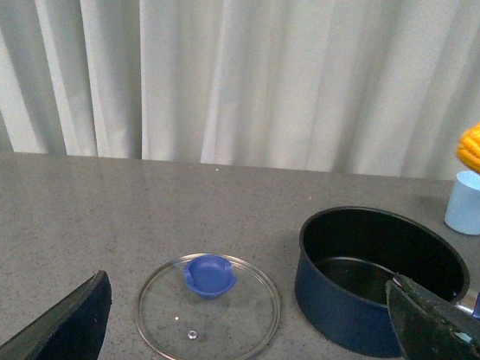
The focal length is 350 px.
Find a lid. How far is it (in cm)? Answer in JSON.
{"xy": [198, 331], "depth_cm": 37.8}
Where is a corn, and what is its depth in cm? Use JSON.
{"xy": [476, 151], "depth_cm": 33.7}
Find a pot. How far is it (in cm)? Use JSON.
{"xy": [355, 248], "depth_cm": 46.9}
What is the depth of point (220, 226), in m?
0.55
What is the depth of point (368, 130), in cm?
67.7
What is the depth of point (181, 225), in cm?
55.3
